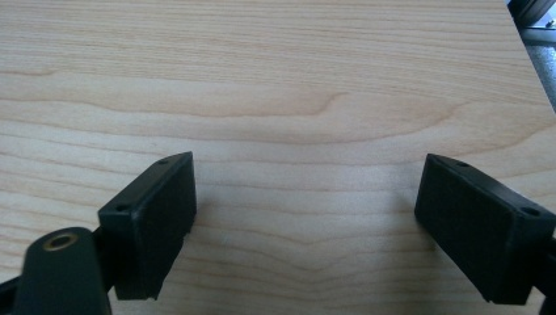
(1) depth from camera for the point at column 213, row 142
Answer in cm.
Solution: Approximately 11.7 cm.
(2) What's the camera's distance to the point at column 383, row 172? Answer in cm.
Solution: Close to 11.4 cm.
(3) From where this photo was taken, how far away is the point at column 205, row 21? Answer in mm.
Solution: 150 mm.
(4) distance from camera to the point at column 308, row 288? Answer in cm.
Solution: About 9.7 cm.
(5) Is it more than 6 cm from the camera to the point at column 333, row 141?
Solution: yes
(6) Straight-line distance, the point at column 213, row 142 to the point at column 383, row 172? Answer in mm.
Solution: Somewhere around 70 mm.
